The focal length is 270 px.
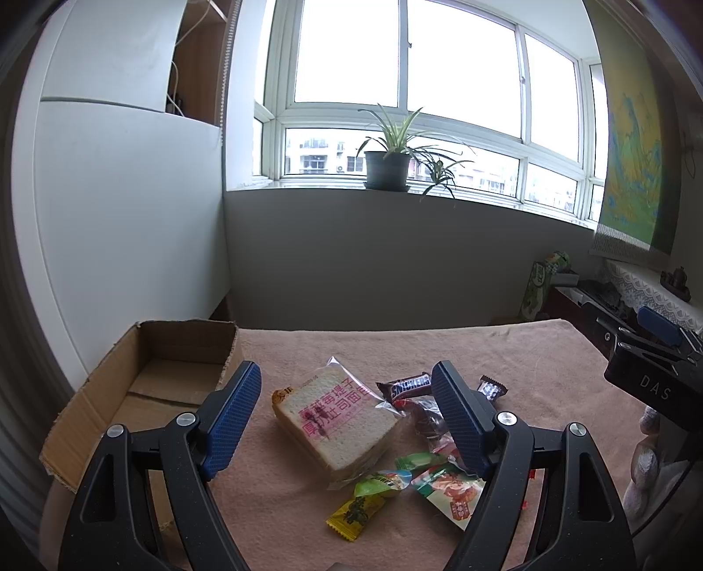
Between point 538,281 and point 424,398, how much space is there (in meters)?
0.883

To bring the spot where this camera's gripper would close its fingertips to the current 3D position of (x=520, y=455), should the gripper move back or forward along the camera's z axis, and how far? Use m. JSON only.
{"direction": "back", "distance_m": 0.077}

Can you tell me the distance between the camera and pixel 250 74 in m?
0.701

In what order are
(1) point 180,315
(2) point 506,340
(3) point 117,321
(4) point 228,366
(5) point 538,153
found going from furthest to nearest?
1. (5) point 538,153
2. (1) point 180,315
3. (2) point 506,340
4. (3) point 117,321
5. (4) point 228,366

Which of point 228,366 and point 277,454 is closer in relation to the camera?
point 277,454

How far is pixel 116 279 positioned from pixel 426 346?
0.494 meters

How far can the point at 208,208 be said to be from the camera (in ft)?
2.070

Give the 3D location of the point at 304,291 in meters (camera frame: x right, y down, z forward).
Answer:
(-0.136, -0.001, 0.863)

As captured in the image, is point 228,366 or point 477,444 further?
point 228,366

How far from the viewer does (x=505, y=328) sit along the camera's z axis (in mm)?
434

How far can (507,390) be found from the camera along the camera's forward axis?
0.284m

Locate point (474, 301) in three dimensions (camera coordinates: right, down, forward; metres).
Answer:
(0.473, 0.035, 0.922)

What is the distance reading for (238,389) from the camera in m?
0.091

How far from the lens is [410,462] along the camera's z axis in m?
0.211

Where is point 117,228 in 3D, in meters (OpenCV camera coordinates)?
(-0.351, -0.098, 0.295)

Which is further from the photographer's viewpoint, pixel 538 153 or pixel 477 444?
pixel 538 153

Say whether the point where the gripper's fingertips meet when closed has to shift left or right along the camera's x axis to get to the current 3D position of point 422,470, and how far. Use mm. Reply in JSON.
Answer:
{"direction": "right", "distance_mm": 70}

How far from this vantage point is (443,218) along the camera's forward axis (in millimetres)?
787

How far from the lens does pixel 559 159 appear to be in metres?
1.347

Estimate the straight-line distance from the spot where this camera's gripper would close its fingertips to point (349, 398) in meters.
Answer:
0.132

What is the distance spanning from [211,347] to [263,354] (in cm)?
7.4

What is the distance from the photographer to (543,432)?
63 millimetres

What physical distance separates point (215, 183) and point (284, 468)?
72.4cm

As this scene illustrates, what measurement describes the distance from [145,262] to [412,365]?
0.475 metres

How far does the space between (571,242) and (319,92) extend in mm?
1483

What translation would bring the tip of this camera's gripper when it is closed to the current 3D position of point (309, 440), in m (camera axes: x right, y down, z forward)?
(-0.032, 0.095, 0.079)

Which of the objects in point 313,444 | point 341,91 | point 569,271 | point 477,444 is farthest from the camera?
point 341,91
